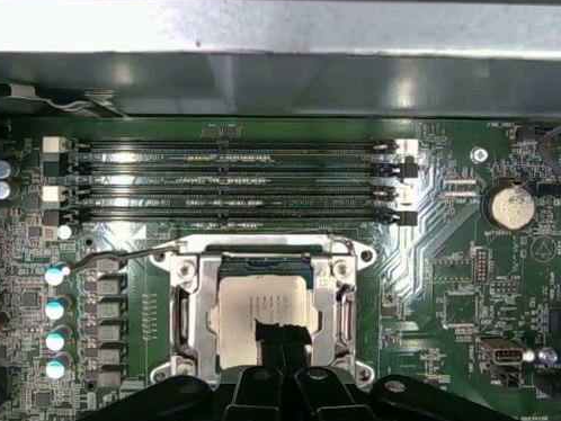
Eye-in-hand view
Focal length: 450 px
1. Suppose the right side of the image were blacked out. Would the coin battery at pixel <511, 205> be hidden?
yes
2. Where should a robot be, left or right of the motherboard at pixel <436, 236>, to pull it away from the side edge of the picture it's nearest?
left
